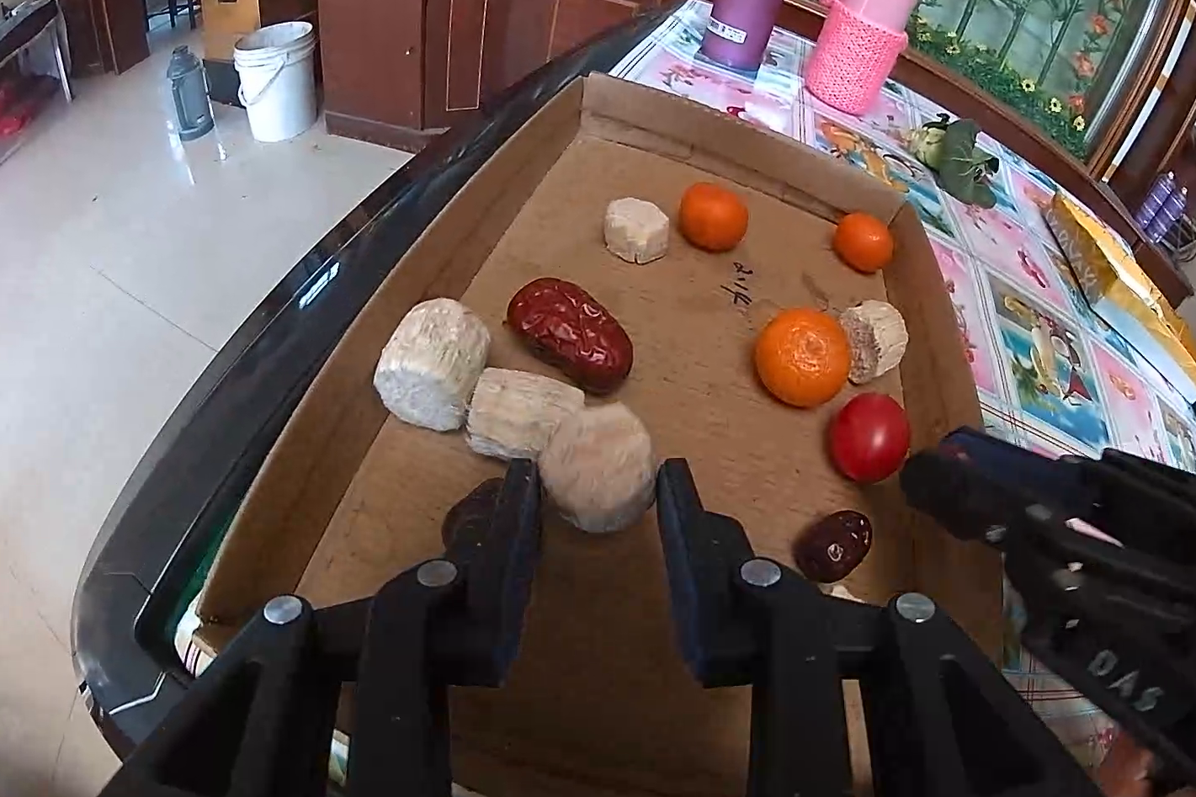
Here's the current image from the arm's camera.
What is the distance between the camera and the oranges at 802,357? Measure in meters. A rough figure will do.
0.17m.
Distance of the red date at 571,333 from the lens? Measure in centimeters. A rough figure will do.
16cm.
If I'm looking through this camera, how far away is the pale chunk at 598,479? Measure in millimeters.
113mm.
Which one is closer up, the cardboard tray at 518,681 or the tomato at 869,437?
The cardboard tray.
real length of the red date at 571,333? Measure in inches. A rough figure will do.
2in.
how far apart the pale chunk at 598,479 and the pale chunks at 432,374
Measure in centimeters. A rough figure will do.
5cm.
